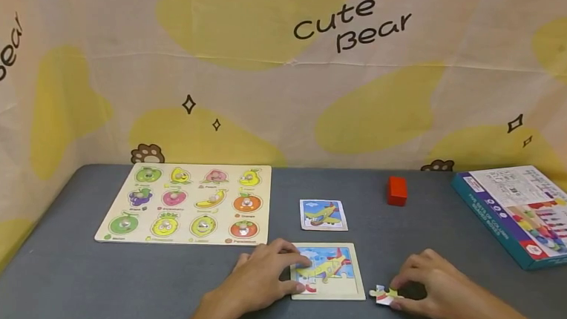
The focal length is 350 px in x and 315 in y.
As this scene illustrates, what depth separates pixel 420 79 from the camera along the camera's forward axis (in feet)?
2.144

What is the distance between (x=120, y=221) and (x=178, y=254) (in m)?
0.139

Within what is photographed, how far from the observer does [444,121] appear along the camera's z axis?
0.721m

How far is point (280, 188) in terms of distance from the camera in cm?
73.9

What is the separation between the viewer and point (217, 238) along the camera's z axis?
2.006 ft

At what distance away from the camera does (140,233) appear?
615mm

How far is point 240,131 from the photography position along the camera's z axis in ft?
2.340

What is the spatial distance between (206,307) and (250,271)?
0.073 m

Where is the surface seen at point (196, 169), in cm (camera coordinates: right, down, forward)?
(-19.1, 2.4, 76.1)

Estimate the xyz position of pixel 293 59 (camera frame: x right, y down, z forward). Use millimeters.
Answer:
(16, -191, 604)

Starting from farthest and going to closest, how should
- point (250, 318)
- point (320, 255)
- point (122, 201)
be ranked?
point (122, 201)
point (320, 255)
point (250, 318)

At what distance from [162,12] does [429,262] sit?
584 millimetres

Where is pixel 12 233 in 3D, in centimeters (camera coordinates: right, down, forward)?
(-43.0, 13.0, 53.9)

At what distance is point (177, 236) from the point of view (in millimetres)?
612

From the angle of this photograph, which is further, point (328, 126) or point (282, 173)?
point (282, 173)

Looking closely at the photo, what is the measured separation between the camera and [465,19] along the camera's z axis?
1.917ft

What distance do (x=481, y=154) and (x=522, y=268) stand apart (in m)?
0.283

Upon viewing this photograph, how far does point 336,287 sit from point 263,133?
352mm

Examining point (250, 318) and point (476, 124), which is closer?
point (250, 318)

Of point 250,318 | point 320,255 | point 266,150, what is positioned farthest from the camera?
point 266,150

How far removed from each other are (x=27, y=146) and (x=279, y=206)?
43.9cm

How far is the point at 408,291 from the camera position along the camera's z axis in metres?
0.543
